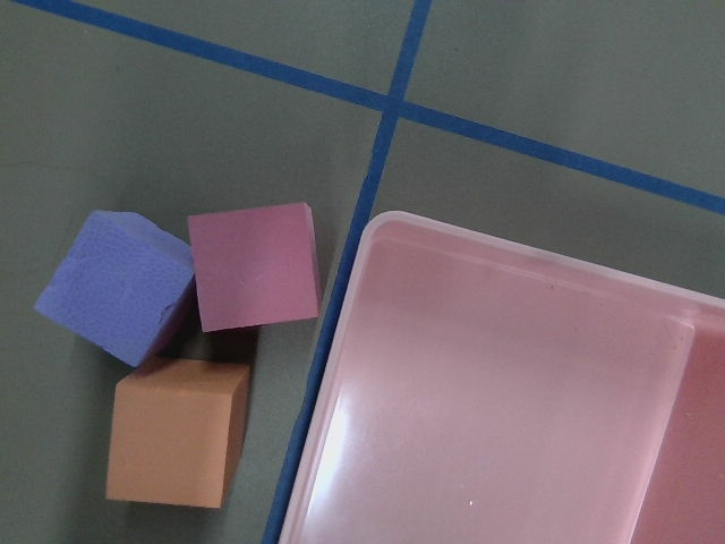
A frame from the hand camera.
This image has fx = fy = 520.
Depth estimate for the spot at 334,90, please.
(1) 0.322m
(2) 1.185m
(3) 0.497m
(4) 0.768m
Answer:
1
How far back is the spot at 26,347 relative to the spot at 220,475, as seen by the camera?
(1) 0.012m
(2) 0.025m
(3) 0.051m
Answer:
3
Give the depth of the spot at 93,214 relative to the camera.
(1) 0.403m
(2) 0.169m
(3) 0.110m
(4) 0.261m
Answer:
4
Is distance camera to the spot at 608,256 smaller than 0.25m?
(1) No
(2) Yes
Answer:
1
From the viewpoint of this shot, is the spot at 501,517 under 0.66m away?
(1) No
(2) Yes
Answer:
2
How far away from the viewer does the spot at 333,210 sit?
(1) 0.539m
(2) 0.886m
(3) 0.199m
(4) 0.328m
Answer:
4
